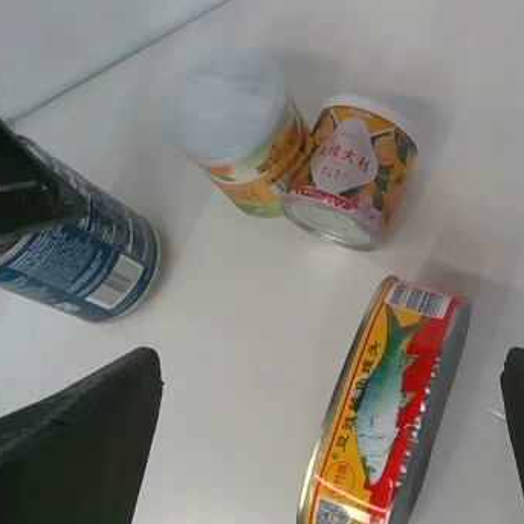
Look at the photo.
Along the gripper's pointing direction, how far is the fingertip plane from the tall can @ column 236, row 119? In inches, please. A rough figure will do. Use a full sentence. In the pointing direction, the distance still to close between the jaws and the tall can @ column 236, row 119 is 8 in.
The tall can @ column 236, row 119 — left of the gripper or not? yes
What's the distance from the claw tips to the small can @ column 368, row 466? In inches, please. A rough figure will do. Use a full sentence. The separation between the fingertips and the small can @ column 368, row 466 measures 6 in.
